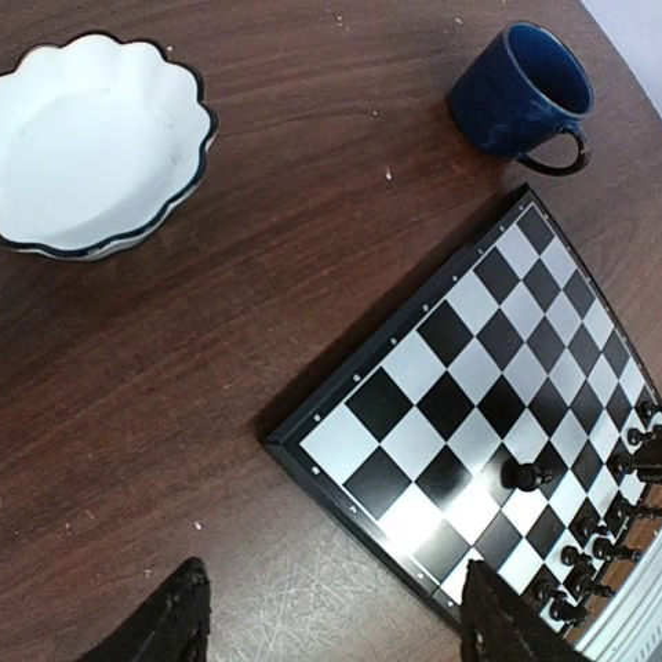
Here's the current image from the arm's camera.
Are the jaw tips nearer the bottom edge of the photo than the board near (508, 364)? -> yes
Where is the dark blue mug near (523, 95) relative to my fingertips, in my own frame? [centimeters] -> right 12.7 centimetres / up 13.1 centimetres / forward 25.4 centimetres
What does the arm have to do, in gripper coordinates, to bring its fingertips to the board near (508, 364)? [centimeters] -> right 11.4 centimetres / down 4.7 centimetres / forward 20.2 centimetres
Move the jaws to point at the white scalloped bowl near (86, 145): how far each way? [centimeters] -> left 14.7 centimetres / up 9.8 centimetres
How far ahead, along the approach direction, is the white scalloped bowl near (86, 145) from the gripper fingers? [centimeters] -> 19.3 centimetres
